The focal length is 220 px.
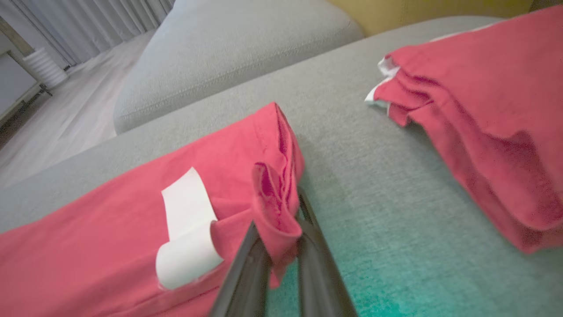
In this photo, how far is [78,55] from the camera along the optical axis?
2.743 metres

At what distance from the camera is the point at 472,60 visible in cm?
11.3

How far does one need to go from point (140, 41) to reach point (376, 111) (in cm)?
328.9

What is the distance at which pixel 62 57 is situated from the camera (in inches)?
106.72

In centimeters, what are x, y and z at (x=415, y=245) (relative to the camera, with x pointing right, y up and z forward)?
(6.1, -3.2, 9.8)

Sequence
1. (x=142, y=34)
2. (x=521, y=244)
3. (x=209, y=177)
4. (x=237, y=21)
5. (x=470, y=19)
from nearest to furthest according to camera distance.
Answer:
1. (x=521, y=244)
2. (x=209, y=177)
3. (x=470, y=19)
4. (x=237, y=21)
5. (x=142, y=34)

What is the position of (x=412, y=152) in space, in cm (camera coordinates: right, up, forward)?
(7.9, 1.4, 13.0)

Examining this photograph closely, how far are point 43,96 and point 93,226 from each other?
3.391 metres

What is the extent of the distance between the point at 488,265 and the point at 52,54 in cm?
427.5

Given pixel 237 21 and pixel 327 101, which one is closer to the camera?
pixel 327 101

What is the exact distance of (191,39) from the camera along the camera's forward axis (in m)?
0.479

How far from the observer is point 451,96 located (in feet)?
0.330

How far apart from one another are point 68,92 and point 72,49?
50.70 inches

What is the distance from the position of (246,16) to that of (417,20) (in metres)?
0.354

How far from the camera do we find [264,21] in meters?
0.439

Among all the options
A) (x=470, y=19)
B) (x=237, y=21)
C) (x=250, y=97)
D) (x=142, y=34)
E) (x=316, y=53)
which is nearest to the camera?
(x=250, y=97)

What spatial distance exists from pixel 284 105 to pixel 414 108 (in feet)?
0.355

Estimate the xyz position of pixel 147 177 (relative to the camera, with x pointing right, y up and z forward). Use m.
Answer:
(-0.094, -0.001, 0.150)

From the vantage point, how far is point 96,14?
2523 mm

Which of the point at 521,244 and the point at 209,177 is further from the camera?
the point at 209,177

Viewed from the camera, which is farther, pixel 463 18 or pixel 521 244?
pixel 463 18

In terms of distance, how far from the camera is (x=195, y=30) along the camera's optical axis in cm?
51.2

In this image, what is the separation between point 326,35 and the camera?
391mm
